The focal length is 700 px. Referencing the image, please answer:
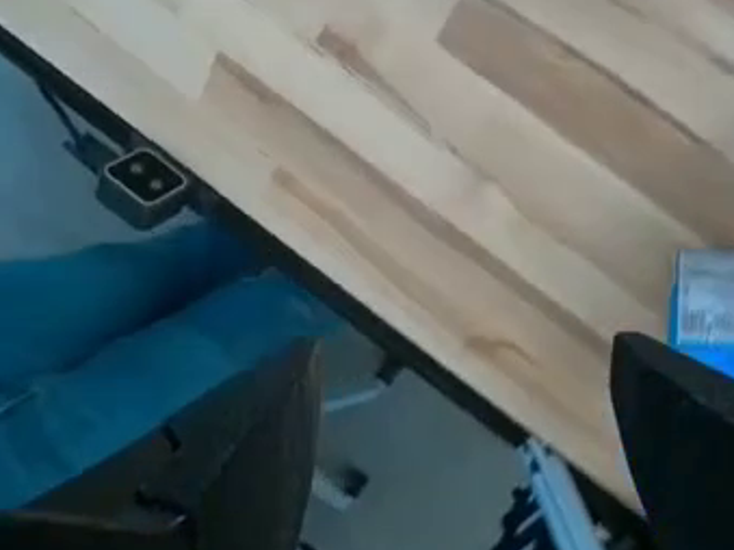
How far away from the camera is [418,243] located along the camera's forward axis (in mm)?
459

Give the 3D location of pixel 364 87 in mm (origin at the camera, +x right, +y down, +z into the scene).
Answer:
(-1, -115, 425)

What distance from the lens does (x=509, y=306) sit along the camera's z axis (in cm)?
45.2

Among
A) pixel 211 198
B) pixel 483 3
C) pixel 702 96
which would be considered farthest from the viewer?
pixel 211 198

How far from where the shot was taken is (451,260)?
1.493ft

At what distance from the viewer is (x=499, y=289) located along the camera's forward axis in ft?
1.475

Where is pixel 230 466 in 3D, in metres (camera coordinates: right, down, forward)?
(-0.013, 0.019, 0.070)

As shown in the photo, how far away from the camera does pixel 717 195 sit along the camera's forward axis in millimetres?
366

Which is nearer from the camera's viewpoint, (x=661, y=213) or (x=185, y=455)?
(x=185, y=455)

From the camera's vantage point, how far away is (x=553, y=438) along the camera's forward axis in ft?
1.591

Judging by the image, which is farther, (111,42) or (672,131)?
(111,42)

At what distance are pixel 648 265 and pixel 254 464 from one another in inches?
14.53

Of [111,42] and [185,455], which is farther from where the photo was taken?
[111,42]

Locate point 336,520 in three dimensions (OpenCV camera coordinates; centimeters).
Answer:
(-7.6, 64.8, 189.6)

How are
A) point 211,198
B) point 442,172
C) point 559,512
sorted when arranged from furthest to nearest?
1. point 211,198
2. point 559,512
3. point 442,172

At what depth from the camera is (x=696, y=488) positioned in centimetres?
7.9

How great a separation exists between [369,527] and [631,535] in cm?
145.7

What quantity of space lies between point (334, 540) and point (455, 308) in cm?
162.7

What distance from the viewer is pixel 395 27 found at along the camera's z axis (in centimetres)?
40.0

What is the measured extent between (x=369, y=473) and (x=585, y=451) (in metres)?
1.341

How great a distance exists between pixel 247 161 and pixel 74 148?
0.421ft

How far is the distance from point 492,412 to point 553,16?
27.1 cm

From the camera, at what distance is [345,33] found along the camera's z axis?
0.415 meters
